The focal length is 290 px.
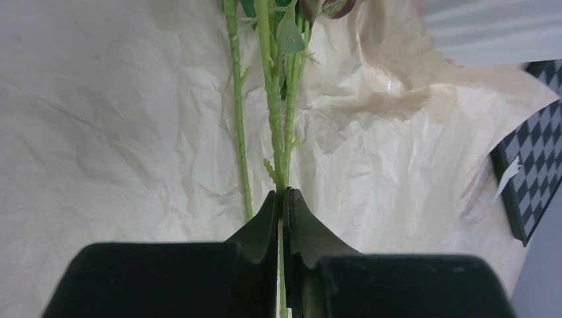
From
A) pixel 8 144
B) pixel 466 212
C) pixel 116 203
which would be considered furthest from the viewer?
pixel 466 212

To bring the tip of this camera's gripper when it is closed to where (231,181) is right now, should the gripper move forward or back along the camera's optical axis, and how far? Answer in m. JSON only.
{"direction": "forward", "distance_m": 0.067}

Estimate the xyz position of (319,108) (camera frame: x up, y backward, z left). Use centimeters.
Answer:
(4.3, -24.4, -2.8)

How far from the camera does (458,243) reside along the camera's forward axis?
17.60 inches

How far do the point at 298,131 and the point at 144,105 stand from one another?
0.114m

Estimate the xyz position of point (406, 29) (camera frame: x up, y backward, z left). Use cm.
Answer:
(9.7, -21.2, -9.0)

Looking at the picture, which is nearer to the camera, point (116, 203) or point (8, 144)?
point (8, 144)

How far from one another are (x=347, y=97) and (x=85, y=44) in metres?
0.195

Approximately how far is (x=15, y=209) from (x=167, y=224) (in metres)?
0.080

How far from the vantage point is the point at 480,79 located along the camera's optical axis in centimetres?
28.1

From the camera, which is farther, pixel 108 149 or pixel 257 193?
pixel 257 193

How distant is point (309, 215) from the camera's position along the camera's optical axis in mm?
107

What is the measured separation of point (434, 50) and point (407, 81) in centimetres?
6.2

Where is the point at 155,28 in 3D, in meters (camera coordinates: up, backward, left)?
(0.078, -0.170, 0.078)

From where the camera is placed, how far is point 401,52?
0.760 ft

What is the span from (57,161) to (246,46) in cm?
13.5

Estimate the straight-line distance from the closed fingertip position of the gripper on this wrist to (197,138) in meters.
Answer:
0.083

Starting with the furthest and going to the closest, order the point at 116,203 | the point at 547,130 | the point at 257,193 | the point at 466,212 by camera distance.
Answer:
1. the point at 547,130
2. the point at 466,212
3. the point at 257,193
4. the point at 116,203

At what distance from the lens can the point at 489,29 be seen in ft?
0.572

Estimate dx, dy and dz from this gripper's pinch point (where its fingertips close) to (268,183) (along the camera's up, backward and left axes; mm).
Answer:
(-1, -84, 14)

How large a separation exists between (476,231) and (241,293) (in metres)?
0.552

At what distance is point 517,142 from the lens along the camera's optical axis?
442mm

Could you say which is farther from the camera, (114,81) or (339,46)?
(339,46)

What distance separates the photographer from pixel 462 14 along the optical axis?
181 mm

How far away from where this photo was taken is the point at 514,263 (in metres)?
0.601

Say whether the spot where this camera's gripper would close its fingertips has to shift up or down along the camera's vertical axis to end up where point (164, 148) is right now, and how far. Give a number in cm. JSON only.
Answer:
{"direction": "up", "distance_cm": 2.6}

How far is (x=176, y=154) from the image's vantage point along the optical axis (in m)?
0.191
